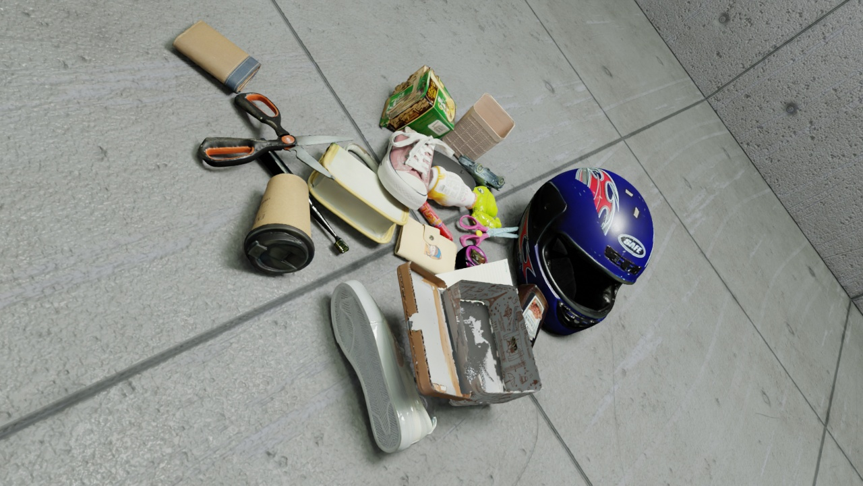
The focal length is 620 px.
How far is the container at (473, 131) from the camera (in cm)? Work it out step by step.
Edge pixels: (501, 107), (456, 154)
True size across the view ≈ 13.3 cm
Apparent size = √((501 − 456)² + (154 − 107)²) = 65 px
Distance from the camera = focal length × true size ÷ apparent size = 620 × 13.3 ÷ 65 = 126.9 cm
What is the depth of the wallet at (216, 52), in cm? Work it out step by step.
Edge pixels: (183, 31), (249, 80)
True size across the view ≈ 12.9 cm
Apparent size = √((249 − 183)² + (80 − 31)²) = 82 px
Distance from the camera = focal length × true size ÷ apparent size = 620 × 12.9 ÷ 82 = 97.5 cm
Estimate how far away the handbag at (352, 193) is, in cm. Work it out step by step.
Edge pixels: (320, 158), (403, 224)
True size across the view ≈ 17.6 cm
Apparent size = √((403 − 320)² + (224 − 158)²) = 106 px
Distance from the camera = focal length × true size ÷ apparent size = 620 × 17.6 ÷ 106 = 102.9 cm
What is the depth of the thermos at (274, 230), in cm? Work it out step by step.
Edge pixels: (279, 173), (279, 275)
True size across the view ≈ 14.0 cm
Apparent size = 275 − 173 = 102 px
Distance from the camera = focal length × true size ÷ apparent size = 620 × 14.0 ÷ 102 = 85.1 cm
